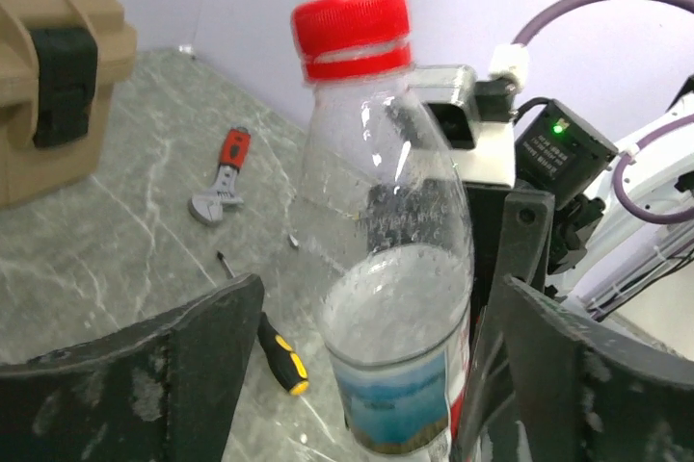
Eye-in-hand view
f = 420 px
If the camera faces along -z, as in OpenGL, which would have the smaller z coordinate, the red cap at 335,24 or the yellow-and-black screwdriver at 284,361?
the yellow-and-black screwdriver
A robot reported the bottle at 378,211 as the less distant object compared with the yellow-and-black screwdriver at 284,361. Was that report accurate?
yes
